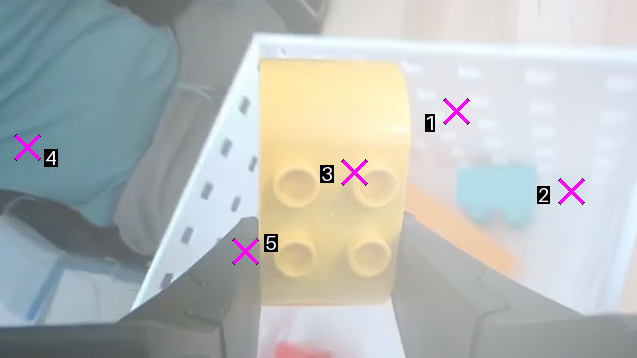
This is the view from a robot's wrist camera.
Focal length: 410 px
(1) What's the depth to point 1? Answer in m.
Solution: approximately 0.17 m
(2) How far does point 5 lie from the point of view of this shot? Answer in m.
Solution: approximately 0.08 m
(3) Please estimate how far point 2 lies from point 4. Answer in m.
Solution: approximately 0.57 m
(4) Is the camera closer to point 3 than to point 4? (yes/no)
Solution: yes
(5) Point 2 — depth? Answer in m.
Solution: approximately 0.21 m
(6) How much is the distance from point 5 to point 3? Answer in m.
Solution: approximately 0.03 m
